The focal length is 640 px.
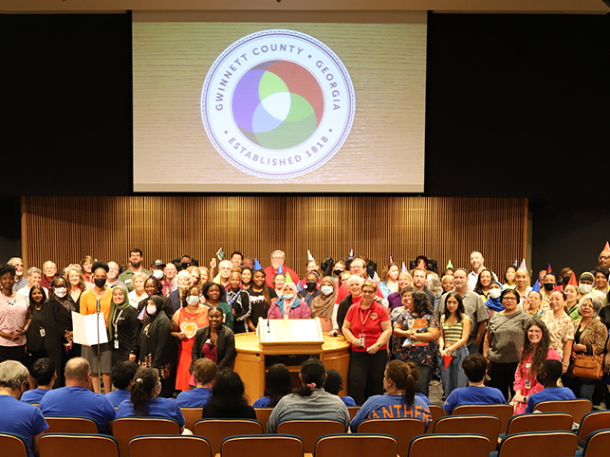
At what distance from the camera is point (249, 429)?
3.80 meters

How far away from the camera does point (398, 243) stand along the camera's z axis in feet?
43.3

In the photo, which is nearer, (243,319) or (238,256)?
(243,319)

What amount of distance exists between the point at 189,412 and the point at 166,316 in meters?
2.20

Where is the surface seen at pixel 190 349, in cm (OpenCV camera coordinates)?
(-117, 123, 644)

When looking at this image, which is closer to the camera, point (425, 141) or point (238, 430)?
point (238, 430)

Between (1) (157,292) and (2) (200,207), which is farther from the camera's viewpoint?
(2) (200,207)

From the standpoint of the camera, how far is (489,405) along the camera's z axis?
4.32 m

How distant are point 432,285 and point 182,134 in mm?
5317

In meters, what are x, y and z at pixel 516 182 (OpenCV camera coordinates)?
(3.75, -0.82, 11.50)

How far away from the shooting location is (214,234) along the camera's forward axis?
12.9 m

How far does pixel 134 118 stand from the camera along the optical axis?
36.0 feet

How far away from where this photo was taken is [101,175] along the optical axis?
11126 mm

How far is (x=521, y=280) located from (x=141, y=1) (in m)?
7.45

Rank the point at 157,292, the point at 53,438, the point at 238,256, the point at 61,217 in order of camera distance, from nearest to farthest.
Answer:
the point at 53,438, the point at 157,292, the point at 238,256, the point at 61,217

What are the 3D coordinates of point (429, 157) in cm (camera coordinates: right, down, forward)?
(220, -126, 1143)

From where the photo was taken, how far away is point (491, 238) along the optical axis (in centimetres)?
1308

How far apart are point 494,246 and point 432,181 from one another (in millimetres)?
2553

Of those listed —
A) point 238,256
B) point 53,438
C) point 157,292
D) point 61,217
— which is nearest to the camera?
point 53,438

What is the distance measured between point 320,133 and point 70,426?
320 inches

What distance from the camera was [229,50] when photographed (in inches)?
433

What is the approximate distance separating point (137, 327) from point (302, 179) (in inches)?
206

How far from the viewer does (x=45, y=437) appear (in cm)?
336
